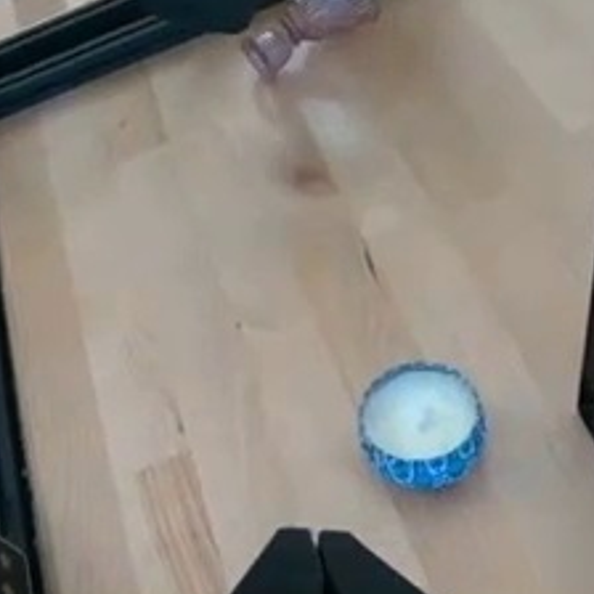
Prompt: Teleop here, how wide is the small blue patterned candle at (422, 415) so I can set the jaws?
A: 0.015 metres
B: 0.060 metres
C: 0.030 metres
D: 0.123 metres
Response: B

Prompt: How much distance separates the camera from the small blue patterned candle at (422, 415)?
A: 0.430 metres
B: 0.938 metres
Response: A

